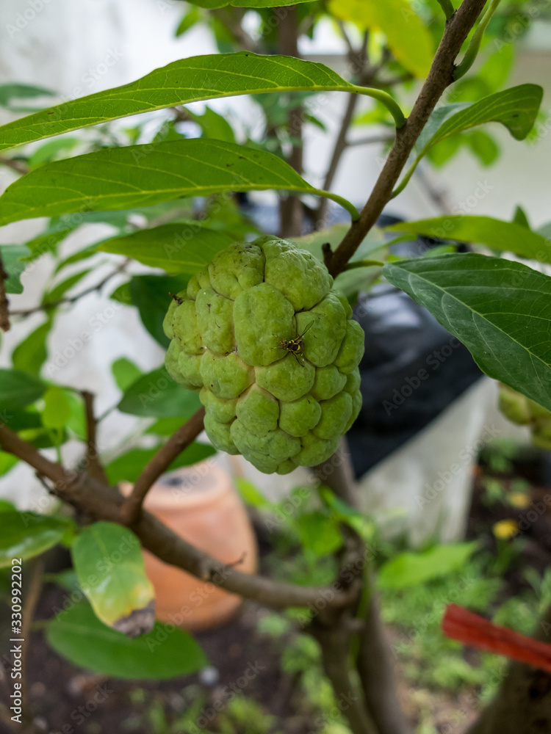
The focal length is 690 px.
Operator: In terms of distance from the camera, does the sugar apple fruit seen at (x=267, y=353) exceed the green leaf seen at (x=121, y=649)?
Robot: No
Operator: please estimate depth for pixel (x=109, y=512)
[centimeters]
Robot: 33.7 cm
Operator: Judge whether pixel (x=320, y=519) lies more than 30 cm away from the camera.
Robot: Yes
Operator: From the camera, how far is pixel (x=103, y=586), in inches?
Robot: 12.0 in
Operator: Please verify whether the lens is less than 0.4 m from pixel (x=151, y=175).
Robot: Yes
